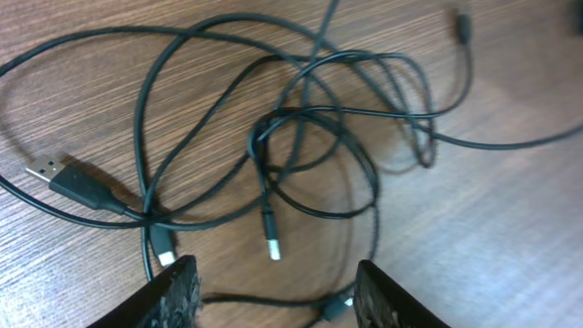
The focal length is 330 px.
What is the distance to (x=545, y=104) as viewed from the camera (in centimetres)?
30.2

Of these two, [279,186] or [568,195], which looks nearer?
[279,186]

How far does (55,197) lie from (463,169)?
0.278 m

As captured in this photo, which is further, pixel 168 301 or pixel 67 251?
pixel 67 251

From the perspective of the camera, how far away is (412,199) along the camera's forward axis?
0.798ft

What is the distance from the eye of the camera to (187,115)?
0.197 metres

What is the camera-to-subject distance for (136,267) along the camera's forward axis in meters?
0.179

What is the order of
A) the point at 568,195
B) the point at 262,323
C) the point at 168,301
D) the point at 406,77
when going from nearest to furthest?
the point at 168,301 < the point at 262,323 < the point at 406,77 < the point at 568,195

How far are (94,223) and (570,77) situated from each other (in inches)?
16.38

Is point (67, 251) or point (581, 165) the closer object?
point (67, 251)

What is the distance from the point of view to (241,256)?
19.9cm

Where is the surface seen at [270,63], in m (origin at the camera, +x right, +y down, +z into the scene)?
(-0.014, -0.068, 0.219)

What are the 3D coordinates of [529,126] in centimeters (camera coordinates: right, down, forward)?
(20.9, -3.3, 29.2)

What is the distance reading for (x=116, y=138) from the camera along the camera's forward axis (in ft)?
0.600

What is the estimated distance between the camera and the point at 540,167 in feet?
0.953

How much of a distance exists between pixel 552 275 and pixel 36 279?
371 millimetres

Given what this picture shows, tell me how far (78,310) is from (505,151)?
325 mm

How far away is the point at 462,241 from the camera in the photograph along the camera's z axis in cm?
25.4

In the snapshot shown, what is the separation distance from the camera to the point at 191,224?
18.8 centimetres

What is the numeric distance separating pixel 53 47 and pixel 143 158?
7.9 centimetres

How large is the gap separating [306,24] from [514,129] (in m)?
0.203

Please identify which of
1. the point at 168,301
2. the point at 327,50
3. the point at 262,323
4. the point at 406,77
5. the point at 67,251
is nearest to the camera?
the point at 168,301

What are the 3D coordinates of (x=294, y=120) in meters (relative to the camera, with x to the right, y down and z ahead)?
(0.001, -0.029, 0.220)
